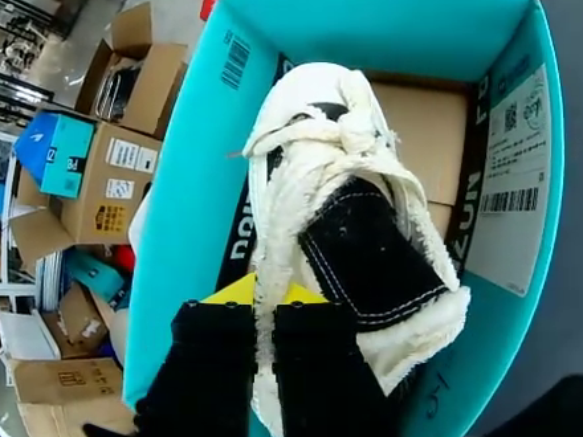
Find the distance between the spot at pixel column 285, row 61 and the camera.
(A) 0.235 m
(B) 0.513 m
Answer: (A) 0.235 m
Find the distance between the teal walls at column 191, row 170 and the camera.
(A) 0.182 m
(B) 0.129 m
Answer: (A) 0.182 m
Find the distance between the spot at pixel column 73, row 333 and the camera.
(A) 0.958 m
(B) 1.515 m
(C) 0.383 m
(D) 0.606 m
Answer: (A) 0.958 m
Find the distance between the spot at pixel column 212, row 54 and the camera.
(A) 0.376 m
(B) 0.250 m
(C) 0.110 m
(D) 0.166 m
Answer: (D) 0.166 m
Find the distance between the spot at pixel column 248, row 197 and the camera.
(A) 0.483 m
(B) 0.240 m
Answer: (B) 0.240 m
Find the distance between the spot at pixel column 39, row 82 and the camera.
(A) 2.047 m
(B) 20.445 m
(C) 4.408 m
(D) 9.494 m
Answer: (A) 2.047 m
